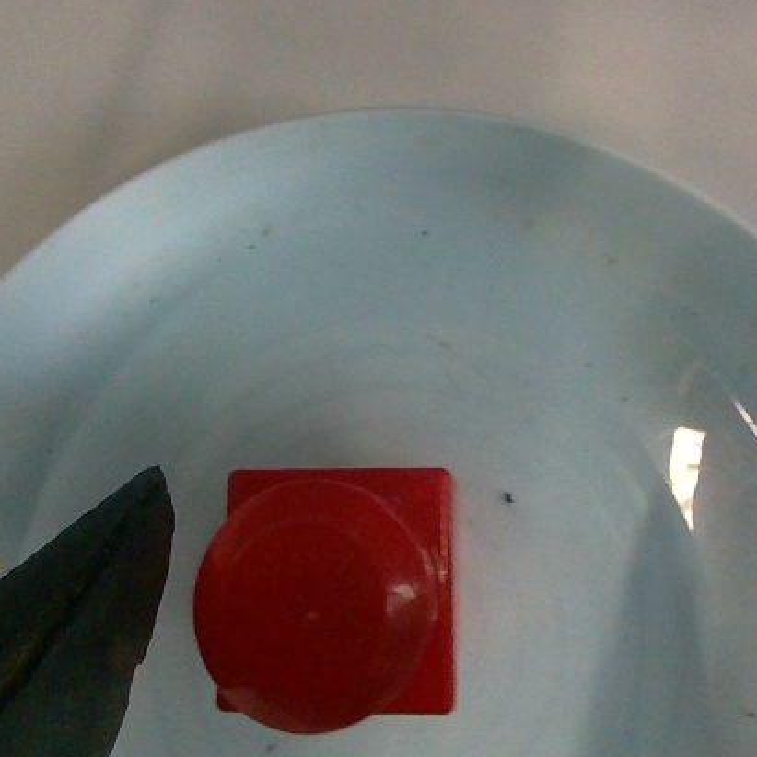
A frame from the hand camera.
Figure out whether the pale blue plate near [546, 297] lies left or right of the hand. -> Right
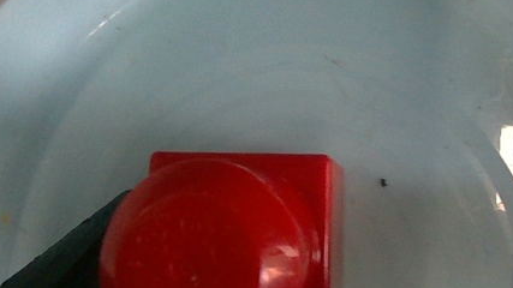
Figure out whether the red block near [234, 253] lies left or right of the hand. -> Left
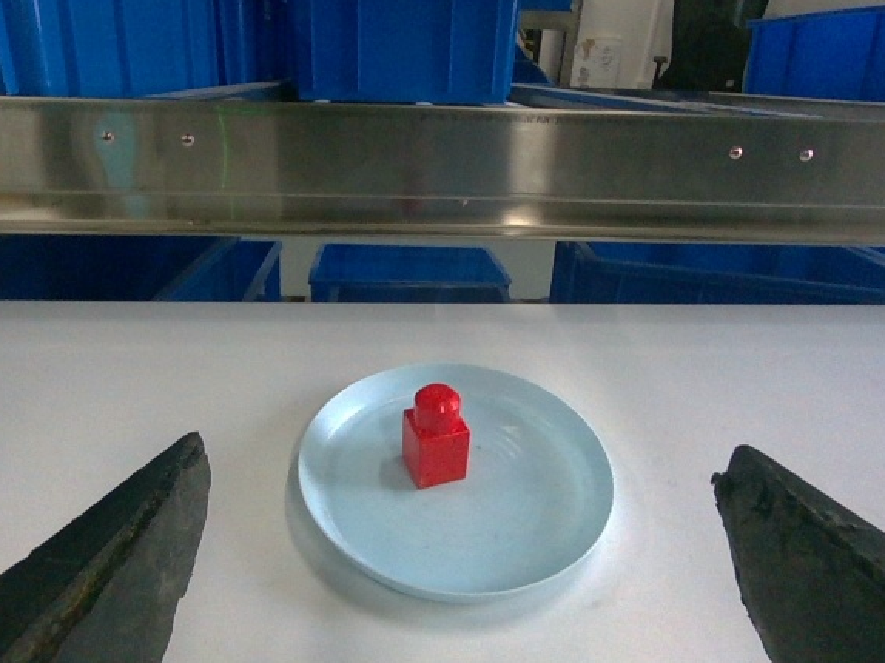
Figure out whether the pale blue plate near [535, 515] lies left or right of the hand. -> Right
